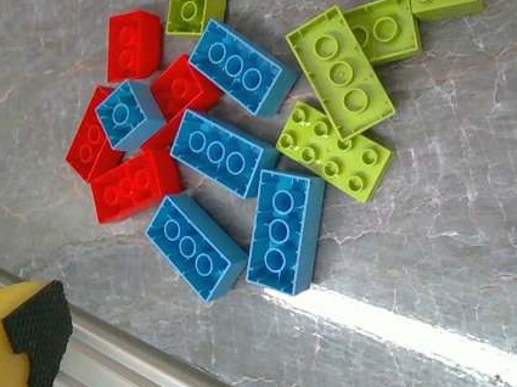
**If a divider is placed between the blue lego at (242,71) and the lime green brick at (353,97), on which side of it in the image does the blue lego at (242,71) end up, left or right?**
left

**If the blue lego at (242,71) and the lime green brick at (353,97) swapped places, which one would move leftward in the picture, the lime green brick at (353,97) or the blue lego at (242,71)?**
the lime green brick

